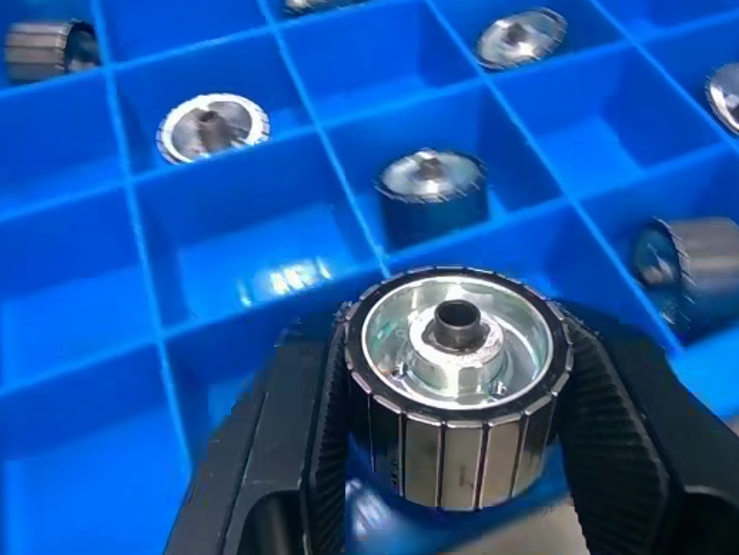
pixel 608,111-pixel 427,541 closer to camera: Pixel 427,541.
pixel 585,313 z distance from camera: 9cm.
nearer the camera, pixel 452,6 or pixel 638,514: Pixel 638,514.
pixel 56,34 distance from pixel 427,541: 20cm.
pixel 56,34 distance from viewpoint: 19cm.
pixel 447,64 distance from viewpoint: 20cm.
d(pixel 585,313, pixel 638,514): 3cm.
